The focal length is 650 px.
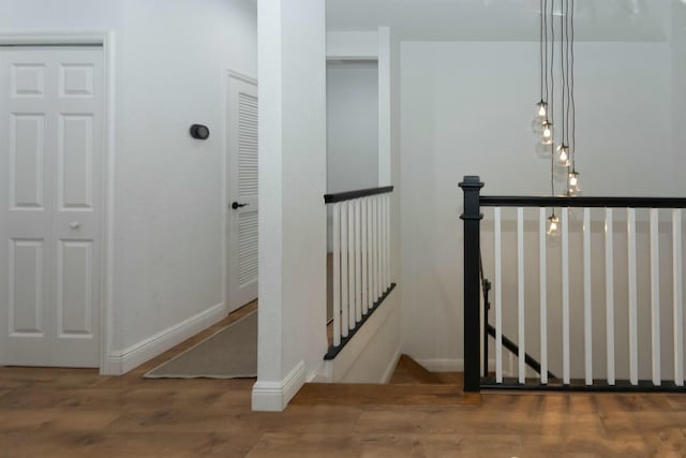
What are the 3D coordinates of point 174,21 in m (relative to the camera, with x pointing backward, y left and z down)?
(-4.36, 1.13, -1.39)

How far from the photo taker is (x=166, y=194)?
427cm

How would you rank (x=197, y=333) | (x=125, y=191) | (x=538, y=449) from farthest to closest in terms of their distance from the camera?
(x=197, y=333) > (x=125, y=191) > (x=538, y=449)

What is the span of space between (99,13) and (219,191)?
1821mm

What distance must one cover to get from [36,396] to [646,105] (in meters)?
6.07

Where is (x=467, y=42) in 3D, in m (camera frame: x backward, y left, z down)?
(-6.65, -1.28, -1.91)

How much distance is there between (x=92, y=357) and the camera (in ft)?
12.7

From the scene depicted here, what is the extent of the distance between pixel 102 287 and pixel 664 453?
9.63 feet

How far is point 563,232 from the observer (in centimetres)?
317

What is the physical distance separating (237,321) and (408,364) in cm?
208

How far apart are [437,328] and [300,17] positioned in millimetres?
4169

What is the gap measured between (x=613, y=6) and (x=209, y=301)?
13.6ft

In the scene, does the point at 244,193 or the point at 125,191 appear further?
the point at 244,193

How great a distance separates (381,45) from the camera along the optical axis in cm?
587

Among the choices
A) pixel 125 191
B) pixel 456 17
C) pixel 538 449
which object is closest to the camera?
pixel 538 449

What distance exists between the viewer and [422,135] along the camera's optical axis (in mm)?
6719

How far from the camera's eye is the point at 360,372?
15.1 ft

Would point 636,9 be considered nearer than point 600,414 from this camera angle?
No

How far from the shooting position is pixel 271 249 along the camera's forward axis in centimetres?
307

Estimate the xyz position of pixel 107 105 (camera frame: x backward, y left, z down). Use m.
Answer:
(-3.71, 1.34, -0.70)

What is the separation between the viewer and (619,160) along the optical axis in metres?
6.64

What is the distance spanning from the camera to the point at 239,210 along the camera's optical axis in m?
5.65

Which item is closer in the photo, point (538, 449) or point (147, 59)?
point (538, 449)
